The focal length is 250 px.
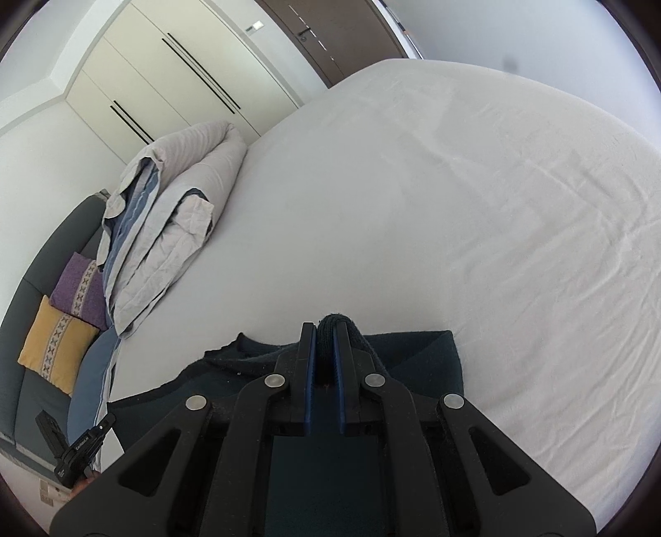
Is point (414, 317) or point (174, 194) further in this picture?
point (174, 194)

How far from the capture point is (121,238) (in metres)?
0.62

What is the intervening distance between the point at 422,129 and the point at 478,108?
0.11 metres

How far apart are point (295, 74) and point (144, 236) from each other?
2329 millimetres

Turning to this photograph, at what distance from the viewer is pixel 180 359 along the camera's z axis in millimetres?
404

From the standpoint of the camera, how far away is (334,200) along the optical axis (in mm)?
390

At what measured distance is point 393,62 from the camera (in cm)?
75.4

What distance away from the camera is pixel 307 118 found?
0.84 metres

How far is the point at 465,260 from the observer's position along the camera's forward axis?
204 mm

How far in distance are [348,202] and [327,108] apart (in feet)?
2.04

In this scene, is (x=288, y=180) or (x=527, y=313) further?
(x=288, y=180)

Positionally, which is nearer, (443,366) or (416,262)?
(443,366)

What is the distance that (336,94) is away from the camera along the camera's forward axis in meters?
0.86

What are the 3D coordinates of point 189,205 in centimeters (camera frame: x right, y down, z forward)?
(-33.5, -14.7, 56.0)

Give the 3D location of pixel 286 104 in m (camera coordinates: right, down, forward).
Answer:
(-0.316, -1.340, 1.816)

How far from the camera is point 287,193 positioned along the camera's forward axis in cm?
50.9

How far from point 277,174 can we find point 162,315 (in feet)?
1.63
